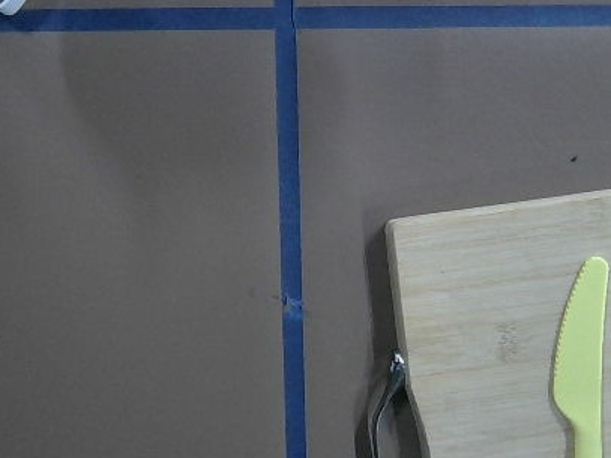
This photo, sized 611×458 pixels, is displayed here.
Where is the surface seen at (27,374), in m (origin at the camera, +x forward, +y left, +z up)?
(0.333, 0.132, -0.070)

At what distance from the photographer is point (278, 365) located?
0.34 metres

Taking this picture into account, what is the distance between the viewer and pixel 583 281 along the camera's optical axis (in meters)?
0.33

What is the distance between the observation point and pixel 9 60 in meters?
0.32

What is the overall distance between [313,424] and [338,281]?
72 mm

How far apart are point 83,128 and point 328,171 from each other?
116 mm

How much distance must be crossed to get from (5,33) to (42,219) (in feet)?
0.28

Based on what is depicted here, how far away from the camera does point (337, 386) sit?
13.35 inches

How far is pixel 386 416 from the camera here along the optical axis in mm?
341

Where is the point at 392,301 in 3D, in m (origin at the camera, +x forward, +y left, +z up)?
(0.336, -0.042, -0.035)

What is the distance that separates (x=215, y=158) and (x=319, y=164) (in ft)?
0.16

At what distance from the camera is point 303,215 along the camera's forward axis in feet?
1.09

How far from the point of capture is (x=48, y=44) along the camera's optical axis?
325 mm

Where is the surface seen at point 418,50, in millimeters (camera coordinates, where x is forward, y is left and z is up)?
(332, -53, 84)

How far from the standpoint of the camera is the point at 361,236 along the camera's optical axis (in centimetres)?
33.6

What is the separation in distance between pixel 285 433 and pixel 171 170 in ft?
0.46

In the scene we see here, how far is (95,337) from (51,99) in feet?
0.37

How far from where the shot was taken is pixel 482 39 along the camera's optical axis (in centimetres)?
33.3
